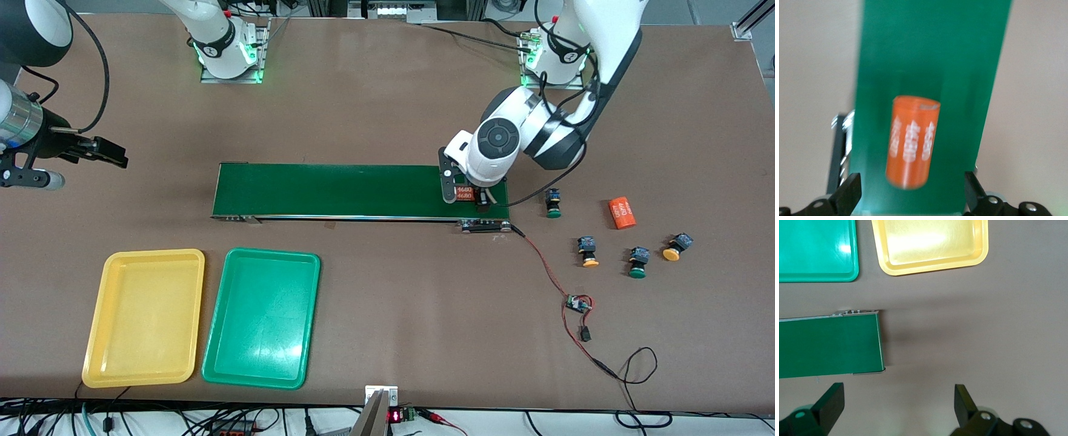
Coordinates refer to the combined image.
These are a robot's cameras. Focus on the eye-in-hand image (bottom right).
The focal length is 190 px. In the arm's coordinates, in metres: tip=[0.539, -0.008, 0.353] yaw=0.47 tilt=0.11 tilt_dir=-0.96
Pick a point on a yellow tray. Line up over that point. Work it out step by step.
Yellow tray: pixel (931, 237)
Where the gripper would land: (905, 312)
Offset right in the picture ≈ 0.068 m
Offset up in the picture ≈ 0.189 m
Picture right, in the arm's axes = (cos(yaw), sin(yaw)) = (cos(0.47), sin(0.47)) = (0.892, 0.453)
Picture up, in the arm's axes = (-sin(yaw), cos(yaw)) = (-0.453, 0.892)
Move = offset right · picture right + offset up · picture up = 0.068 · (0.892, 0.453) + 0.189 · (-0.453, 0.892) = (-0.025, 0.199) m
Goal = tip + move = (0.539, -0.008) + (-0.025, 0.199) = (0.514, 0.191) m
Distance to move = √((-0.025)² + 0.199²) = 0.201 m
Lined up before the move (within 0.02 m)? 0.201 ≥ 0.02, so no
